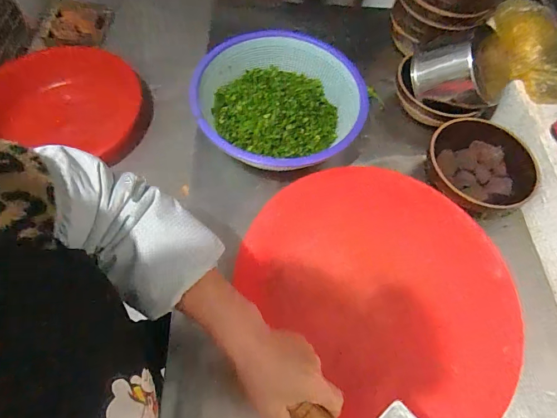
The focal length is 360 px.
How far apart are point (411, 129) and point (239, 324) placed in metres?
0.54

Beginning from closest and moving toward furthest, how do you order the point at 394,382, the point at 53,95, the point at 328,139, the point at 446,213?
1. the point at 394,382
2. the point at 446,213
3. the point at 328,139
4. the point at 53,95

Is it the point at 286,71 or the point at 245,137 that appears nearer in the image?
the point at 245,137

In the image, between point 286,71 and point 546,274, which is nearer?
point 546,274

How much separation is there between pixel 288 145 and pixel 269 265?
0.21 m

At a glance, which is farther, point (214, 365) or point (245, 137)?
point (245, 137)

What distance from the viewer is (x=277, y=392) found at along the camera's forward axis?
35.6 centimetres

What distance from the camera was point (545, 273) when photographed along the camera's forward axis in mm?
585

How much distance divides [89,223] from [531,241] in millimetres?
657

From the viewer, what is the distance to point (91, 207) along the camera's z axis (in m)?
0.32

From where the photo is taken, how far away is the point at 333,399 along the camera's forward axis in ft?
1.20

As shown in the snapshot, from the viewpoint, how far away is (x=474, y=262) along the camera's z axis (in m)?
0.55

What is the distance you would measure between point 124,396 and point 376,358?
0.33 metres

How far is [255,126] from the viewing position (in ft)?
2.00

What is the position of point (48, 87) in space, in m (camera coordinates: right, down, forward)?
(-1.102, -0.582, 1.674)

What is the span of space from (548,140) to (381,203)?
1.024 ft

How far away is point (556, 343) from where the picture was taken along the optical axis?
0.57 meters

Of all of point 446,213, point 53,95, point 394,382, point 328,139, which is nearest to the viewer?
point 394,382

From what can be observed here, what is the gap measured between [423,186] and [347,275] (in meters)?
0.21

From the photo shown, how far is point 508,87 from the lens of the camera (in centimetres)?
64.1

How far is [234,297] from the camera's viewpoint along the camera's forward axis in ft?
1.23

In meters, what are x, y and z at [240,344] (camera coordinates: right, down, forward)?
(-0.037, 0.132, 0.367)

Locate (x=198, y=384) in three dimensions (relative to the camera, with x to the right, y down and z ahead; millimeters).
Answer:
(-113, 244, 528)
